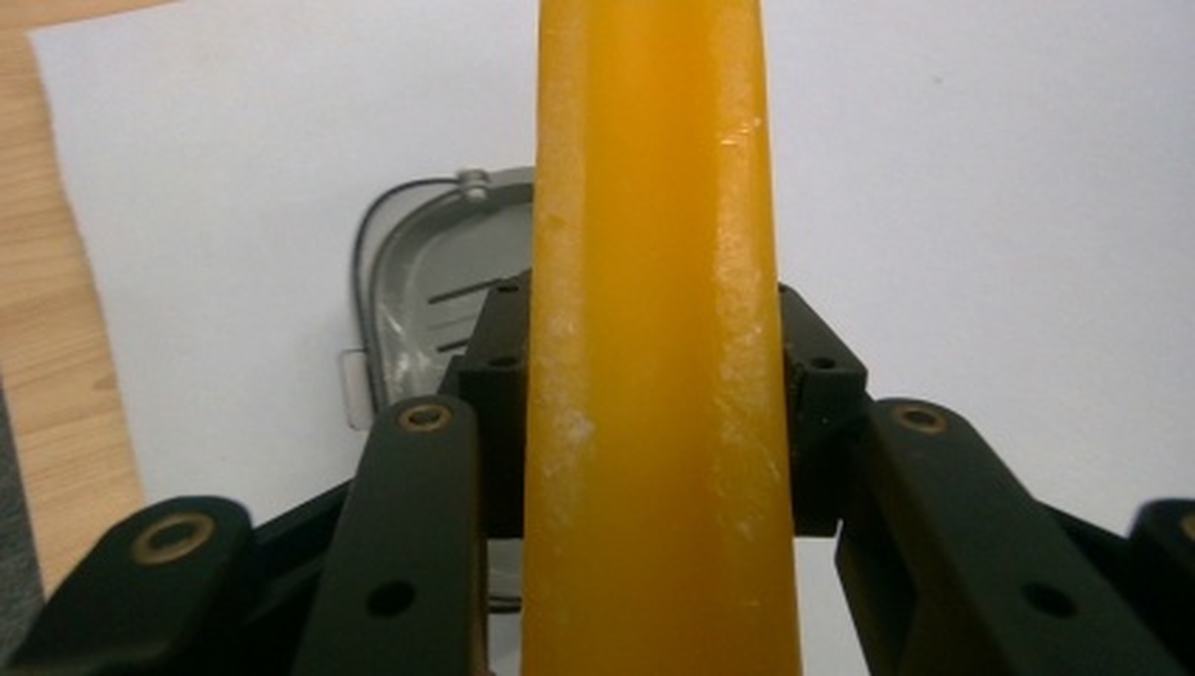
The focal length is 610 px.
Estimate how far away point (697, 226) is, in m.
0.080
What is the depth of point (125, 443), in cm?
20.1
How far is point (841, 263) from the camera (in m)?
0.250
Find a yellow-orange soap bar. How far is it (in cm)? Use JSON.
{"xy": [658, 581], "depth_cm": 7.1}
